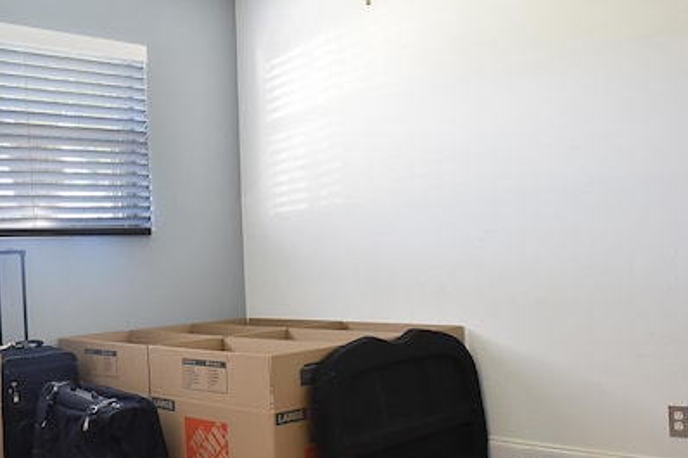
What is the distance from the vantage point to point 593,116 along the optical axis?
3263 mm

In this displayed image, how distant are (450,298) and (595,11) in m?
1.29

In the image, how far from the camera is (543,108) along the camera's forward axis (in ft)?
11.1

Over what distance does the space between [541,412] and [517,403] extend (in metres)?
0.11

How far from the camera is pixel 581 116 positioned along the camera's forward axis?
3.29m

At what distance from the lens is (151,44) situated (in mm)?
4196

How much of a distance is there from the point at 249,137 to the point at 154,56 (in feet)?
2.18

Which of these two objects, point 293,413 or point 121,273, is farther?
point 121,273

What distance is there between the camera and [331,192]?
4107 millimetres

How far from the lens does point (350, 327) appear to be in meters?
3.95

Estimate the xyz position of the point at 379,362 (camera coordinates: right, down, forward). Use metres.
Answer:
(0.13, 0.50, 3.16)

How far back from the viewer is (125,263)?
403cm

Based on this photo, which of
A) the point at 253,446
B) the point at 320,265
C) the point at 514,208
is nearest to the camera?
the point at 253,446

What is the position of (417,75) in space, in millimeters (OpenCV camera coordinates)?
(324, -684, 3776)

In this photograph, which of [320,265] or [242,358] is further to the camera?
[320,265]

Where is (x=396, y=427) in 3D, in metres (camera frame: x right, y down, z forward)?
(0.20, 0.74, 3.12)

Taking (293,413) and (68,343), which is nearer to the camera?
(293,413)

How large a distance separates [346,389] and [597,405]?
0.99 meters

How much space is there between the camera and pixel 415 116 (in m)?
3.78

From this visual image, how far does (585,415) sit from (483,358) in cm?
48

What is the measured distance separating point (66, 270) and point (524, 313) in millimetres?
2054

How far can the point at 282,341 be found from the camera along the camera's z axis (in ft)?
11.7

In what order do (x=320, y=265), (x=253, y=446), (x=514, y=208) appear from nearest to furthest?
(x=253, y=446), (x=514, y=208), (x=320, y=265)
